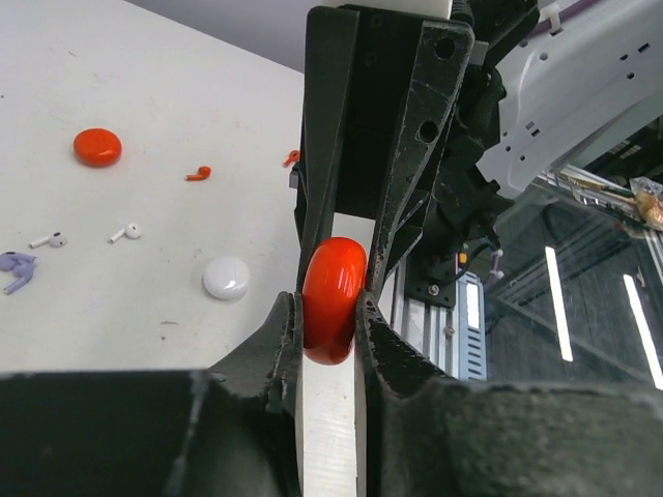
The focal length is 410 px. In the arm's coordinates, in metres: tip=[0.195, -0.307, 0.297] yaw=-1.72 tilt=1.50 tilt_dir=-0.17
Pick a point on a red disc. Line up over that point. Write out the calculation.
Red disc: pixel (335, 279)
Spot straight below the gripper: (332, 301)
Offset right in the image ~ -0.003 m
Offset up in the image ~ 0.002 m
Image right, in the arm's axes = (cos(yaw), sin(yaw)) = (cos(-1.72), sin(-1.72)) = (-0.149, -0.989)
Image up, in the arm's axes = (-sin(yaw), cos(yaw)) = (0.989, -0.149)
Move = offset right * image right + offset up * image up = -0.003 * (-0.149, -0.989) + 0.002 * (0.989, -0.149) = (0.002, 0.003) m
Goal = tip + move = (0.195, -0.307) + (0.002, 0.003) = (0.197, -0.304) m
Distance to move = sqrt(0.002**2 + 0.003**2) = 0.004 m
Lined up already (within 0.02 m)? 0.004 < 0.02, so yes
